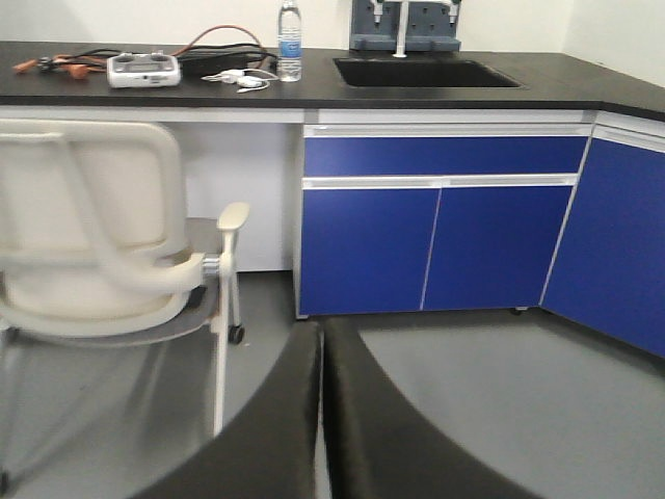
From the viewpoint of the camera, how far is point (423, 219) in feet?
4.89

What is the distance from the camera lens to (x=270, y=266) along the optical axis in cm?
188.7

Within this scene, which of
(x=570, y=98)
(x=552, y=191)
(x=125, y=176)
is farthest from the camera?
(x=552, y=191)

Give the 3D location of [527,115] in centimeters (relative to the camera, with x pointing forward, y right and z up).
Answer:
(136.3, 54.5, 29.4)

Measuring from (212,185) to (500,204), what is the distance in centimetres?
89.6

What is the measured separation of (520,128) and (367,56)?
63.7 centimetres

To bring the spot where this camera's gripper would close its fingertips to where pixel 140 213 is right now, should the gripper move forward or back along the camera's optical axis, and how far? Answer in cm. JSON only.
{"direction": "forward", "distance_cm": 72.6}

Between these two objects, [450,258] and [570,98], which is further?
[450,258]

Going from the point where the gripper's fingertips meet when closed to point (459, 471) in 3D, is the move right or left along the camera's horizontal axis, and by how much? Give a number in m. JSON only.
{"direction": "right", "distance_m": 0.016}

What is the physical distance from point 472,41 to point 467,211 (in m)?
0.83

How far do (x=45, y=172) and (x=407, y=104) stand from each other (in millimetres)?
854

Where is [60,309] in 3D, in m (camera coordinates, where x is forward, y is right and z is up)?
(0.933, -0.472, -0.149)

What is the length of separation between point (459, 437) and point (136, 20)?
1615 mm

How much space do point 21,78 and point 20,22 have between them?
0.54 meters

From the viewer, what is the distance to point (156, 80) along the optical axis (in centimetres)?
130.6

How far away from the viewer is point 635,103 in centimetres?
133.5

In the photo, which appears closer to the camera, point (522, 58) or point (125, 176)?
point (125, 176)

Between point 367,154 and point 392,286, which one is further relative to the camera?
point 392,286

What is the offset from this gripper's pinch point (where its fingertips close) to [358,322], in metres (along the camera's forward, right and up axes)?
(1.579, 0.125, -0.288)

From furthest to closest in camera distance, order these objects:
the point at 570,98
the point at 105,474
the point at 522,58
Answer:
1. the point at 522,58
2. the point at 570,98
3. the point at 105,474

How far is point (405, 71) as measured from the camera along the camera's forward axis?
1.69 m

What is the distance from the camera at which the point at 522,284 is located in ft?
5.37

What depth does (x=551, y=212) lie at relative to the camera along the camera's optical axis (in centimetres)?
151.5

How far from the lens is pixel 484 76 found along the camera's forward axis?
1.65 metres

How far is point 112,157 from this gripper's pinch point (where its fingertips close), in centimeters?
75.0

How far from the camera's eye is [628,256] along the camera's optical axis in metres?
1.45

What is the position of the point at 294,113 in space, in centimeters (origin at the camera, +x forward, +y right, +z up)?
(129.7, -6.8, 28.7)
